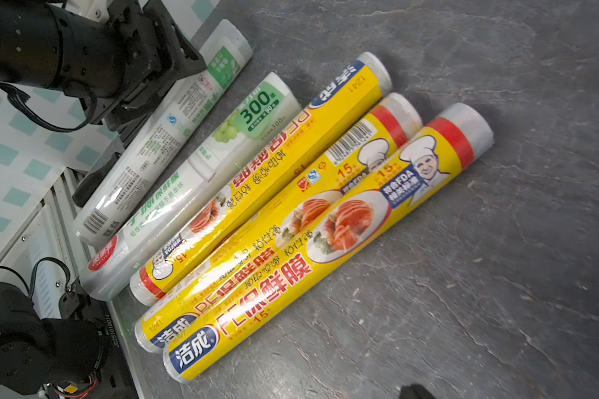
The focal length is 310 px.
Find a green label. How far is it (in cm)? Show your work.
Position in the image: (249, 121)
Edge pixels: (241, 131), (276, 89)
Span in the image = sqrt((276 - 241)**2 + (131 - 89)**2) = 55 px
Real span ~ 5.0 cm
Distance from the camera = focal length * real span / span in the image = 310 * 5.0 / 55 = 28.2 cm
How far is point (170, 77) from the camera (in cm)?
28.6
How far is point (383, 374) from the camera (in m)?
0.230
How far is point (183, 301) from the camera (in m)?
0.289
